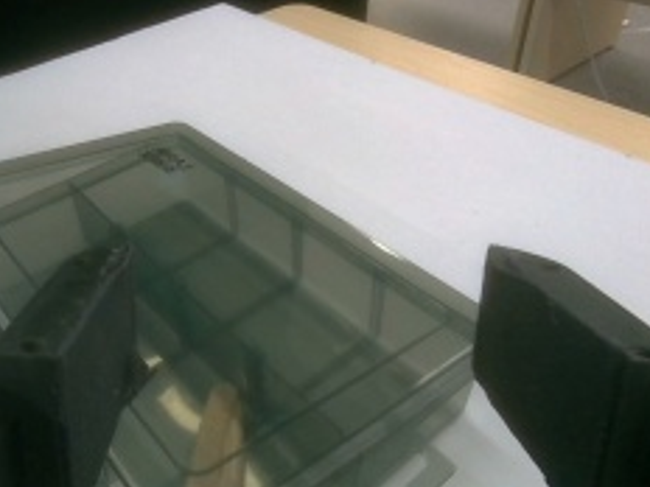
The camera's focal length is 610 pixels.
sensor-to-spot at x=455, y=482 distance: 21.9 cm
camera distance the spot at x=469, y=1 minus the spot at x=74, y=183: 200.7 cm
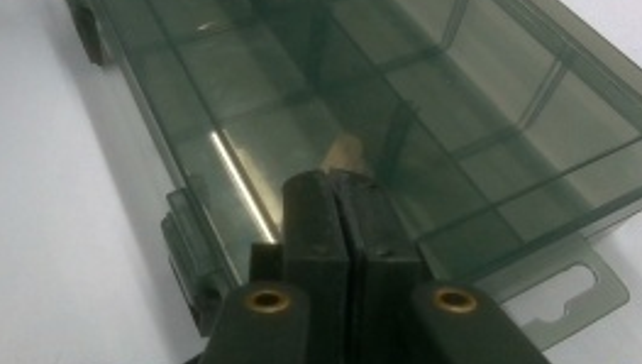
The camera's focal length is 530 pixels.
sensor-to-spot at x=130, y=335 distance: 14.6 cm
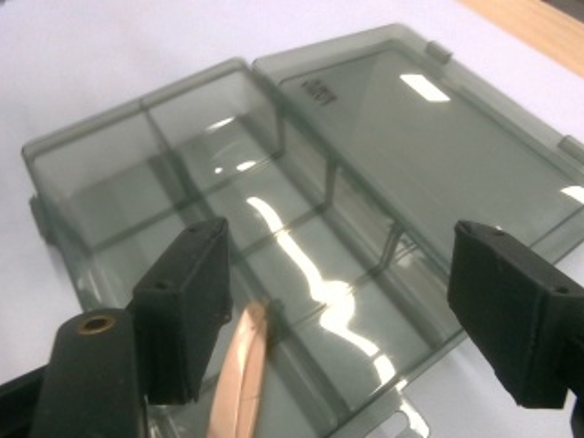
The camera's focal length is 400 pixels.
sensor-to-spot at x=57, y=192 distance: 22.9 cm
